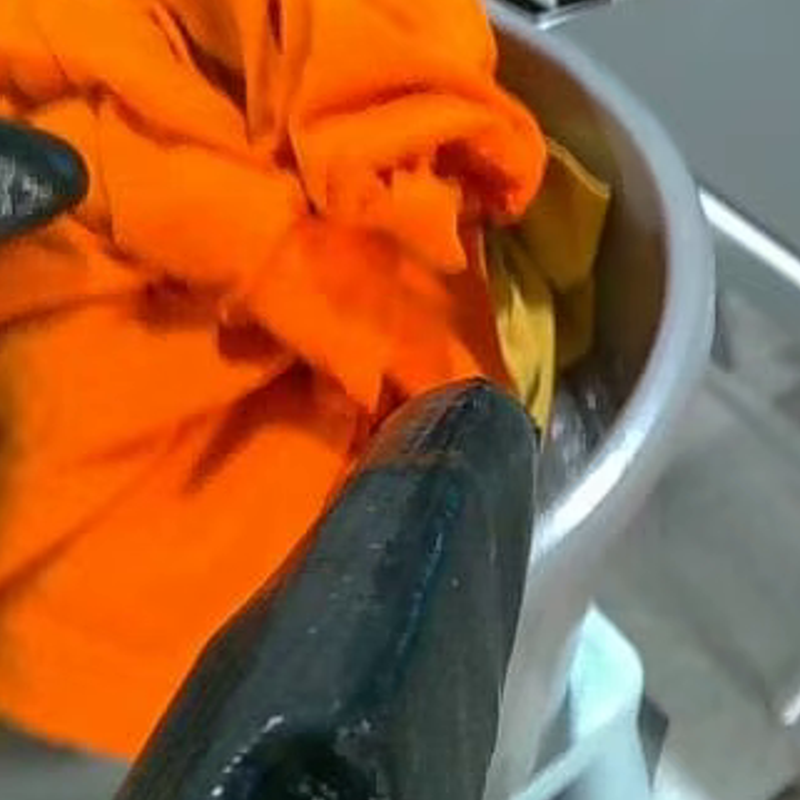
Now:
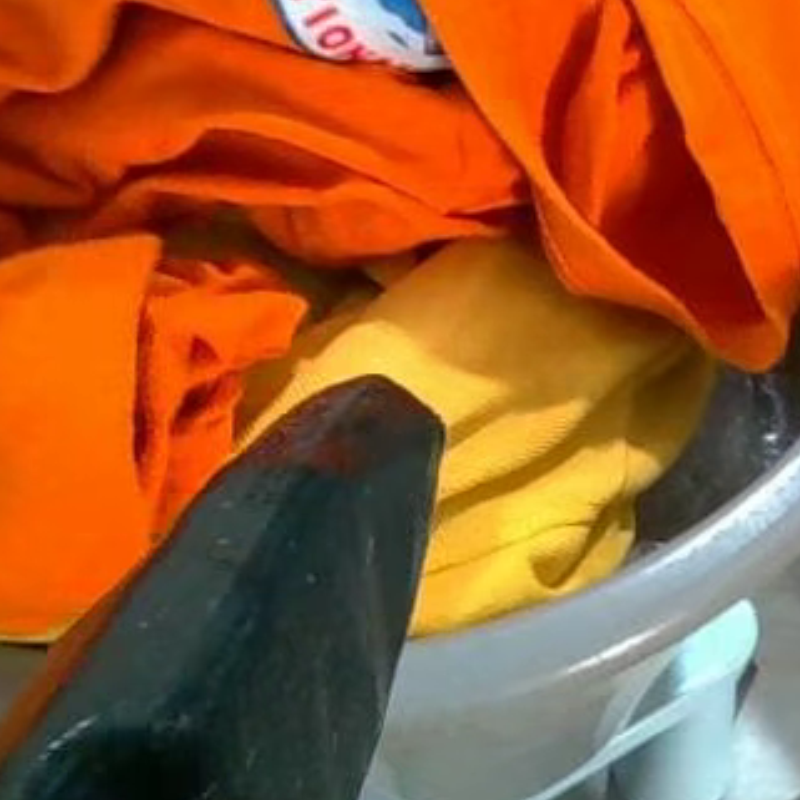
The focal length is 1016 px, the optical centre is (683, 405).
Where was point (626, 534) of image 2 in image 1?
hidden
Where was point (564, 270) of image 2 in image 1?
moved
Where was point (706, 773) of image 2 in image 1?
out of view
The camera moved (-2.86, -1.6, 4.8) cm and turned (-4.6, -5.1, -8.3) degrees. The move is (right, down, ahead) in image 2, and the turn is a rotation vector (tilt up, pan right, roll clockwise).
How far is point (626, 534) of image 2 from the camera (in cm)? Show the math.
In image 1: hidden, so can't triangulate
Depth by eye ≈ 23.5 cm
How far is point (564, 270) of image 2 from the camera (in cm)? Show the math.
In image 1: it moved, so can't triangulate
Depth by eye ≈ 20.6 cm
